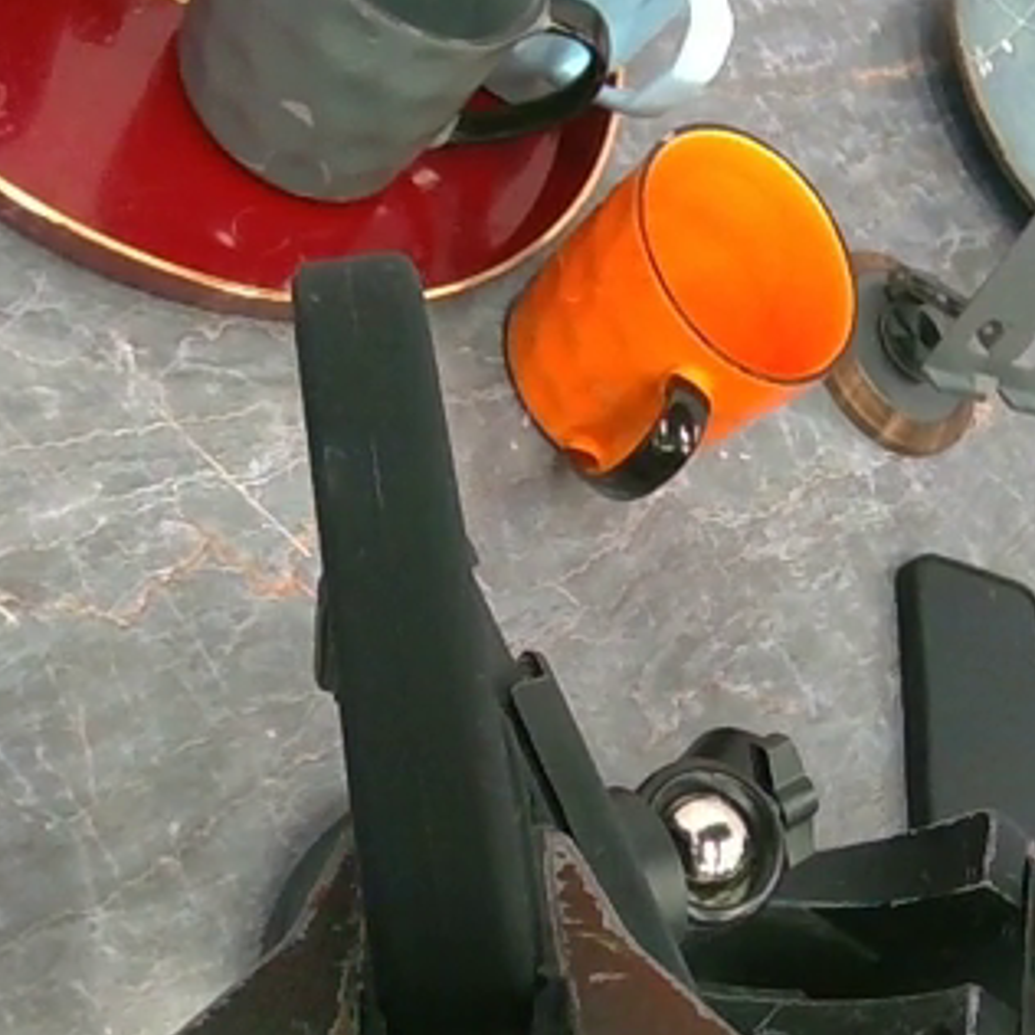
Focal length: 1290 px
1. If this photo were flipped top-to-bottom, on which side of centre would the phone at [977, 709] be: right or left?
right
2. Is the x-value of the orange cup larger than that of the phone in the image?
no
